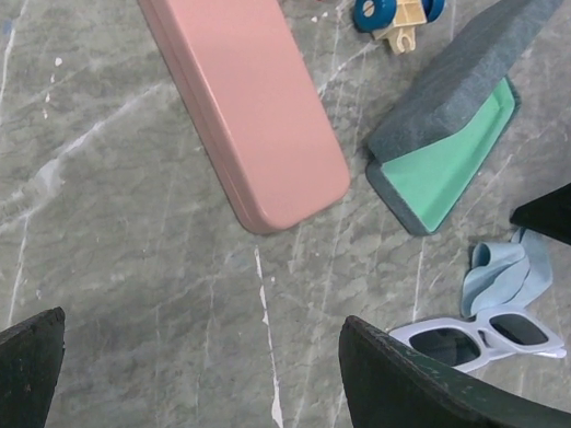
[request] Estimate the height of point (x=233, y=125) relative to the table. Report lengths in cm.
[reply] It's 3.0 cm up.
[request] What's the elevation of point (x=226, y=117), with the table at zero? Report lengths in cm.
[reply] Its height is 3.0 cm.
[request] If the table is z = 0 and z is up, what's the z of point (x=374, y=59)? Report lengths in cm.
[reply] Its height is 0.0 cm.
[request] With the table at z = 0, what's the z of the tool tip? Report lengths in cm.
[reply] The drop is 10.9 cm.
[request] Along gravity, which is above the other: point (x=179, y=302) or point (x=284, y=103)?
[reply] It's point (x=284, y=103).
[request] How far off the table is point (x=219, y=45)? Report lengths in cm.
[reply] It's 3.0 cm up.
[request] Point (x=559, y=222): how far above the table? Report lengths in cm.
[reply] It's 4.1 cm up.
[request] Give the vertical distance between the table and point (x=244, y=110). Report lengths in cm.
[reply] It's 3.0 cm up.
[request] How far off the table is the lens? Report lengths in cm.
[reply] The camera is at 24.8 cm.
